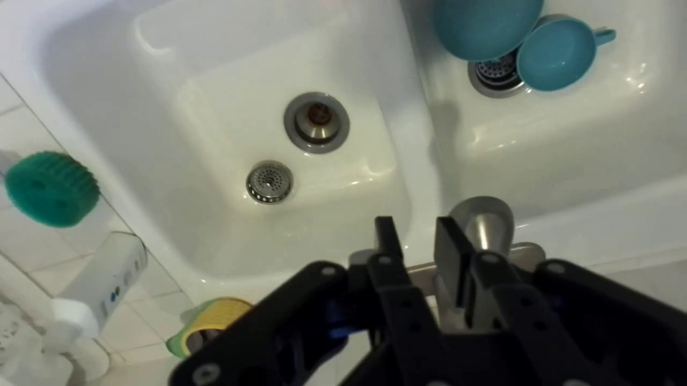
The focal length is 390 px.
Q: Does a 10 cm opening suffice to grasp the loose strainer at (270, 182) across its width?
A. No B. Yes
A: B.
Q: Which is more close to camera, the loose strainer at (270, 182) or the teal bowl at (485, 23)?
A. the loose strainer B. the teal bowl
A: B.
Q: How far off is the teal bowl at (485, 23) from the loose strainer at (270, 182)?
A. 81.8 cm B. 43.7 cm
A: B.
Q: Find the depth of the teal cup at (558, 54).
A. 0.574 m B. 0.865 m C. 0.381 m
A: A.
